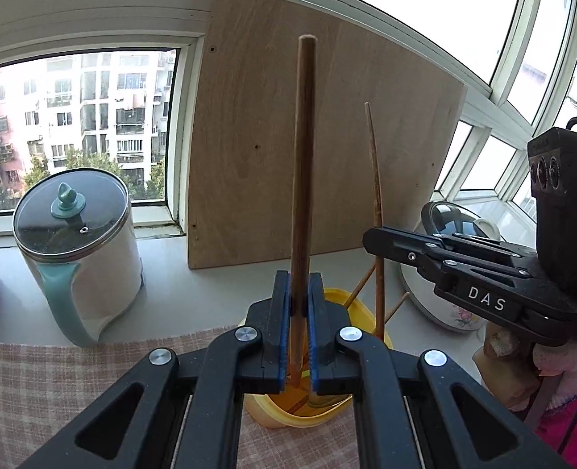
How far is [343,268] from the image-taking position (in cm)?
53.3

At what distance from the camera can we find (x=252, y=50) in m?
0.278

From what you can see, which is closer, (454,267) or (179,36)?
(454,267)

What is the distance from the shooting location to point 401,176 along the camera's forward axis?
0.524 meters

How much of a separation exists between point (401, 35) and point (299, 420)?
626 mm

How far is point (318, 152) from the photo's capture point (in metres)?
0.406

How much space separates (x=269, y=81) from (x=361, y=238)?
0.378m

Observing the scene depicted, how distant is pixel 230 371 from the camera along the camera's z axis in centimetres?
6.7

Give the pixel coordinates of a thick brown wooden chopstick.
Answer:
[304, 151]

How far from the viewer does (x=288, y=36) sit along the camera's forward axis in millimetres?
282

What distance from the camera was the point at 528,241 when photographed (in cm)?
98.8

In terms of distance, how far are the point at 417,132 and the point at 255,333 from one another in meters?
0.521

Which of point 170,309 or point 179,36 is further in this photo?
point 170,309

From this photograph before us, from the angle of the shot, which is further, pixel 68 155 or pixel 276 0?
pixel 68 155

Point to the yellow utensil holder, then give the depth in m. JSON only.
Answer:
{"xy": [286, 415], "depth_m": 0.181}

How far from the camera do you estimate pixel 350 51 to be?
0.324m

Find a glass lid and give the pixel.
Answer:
(80, 241)

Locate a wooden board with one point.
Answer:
(317, 129)

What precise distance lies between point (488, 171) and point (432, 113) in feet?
3.109

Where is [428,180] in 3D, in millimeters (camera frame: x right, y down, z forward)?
(327, -120, 575)

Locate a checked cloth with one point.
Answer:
(27, 379)

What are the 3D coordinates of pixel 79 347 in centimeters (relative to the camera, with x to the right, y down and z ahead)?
(-27.8, 15.9, 26.7)
